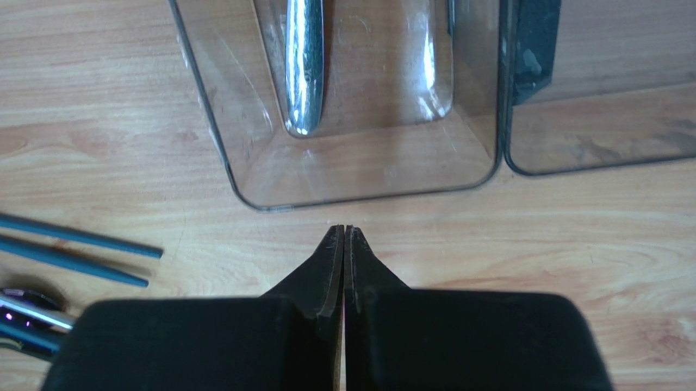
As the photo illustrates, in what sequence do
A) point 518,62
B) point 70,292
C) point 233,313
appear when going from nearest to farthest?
point 233,313 < point 518,62 < point 70,292

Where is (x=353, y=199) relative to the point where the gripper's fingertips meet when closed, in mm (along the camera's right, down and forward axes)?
(5, -14, 25)

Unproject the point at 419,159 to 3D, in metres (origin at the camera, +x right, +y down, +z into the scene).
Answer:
(0.035, -0.016, 0.162)

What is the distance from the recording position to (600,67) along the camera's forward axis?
139 millimetres

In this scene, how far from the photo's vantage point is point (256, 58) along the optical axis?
5.76 inches

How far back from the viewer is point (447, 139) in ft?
0.52

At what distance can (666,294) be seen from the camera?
18.9 centimetres

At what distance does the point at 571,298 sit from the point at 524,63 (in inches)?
5.32

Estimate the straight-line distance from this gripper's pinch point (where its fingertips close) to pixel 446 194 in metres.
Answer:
0.06

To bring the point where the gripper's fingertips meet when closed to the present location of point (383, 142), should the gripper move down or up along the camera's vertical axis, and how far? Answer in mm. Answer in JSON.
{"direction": "up", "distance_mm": 41}

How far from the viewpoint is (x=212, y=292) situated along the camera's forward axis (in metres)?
0.21

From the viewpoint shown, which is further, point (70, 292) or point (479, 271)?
point (70, 292)

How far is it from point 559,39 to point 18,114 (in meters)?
0.24

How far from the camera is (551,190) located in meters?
0.17

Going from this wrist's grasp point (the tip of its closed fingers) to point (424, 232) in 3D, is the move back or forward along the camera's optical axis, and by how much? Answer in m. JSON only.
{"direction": "forward", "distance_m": 0.031}

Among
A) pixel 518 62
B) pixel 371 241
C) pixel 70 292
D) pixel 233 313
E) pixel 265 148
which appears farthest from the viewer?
pixel 70 292

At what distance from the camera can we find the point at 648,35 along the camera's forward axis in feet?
0.44

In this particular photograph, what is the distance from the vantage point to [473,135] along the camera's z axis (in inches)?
6.11

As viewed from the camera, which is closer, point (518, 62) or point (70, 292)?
point (518, 62)

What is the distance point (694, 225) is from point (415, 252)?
13.4cm

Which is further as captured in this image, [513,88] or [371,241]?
[371,241]

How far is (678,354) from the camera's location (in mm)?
209

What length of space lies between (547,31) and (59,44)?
0.20 m

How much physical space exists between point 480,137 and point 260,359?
147 millimetres

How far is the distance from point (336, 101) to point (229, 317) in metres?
0.13

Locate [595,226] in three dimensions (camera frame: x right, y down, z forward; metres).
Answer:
(0.125, 0.016, 0.172)

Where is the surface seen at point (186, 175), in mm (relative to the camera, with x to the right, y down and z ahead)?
(-79, -9, 174)
